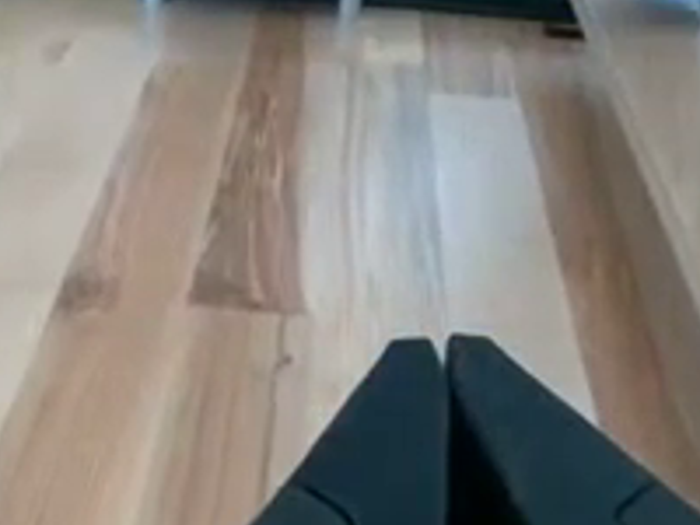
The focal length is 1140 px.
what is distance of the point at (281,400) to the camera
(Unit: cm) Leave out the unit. 35.8
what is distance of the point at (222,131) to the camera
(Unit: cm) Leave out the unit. 50.1
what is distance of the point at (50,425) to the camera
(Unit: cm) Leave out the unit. 33.9
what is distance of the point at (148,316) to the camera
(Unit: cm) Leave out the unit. 38.7
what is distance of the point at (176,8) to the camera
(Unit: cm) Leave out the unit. 61.0
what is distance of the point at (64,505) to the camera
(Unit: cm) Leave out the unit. 31.4
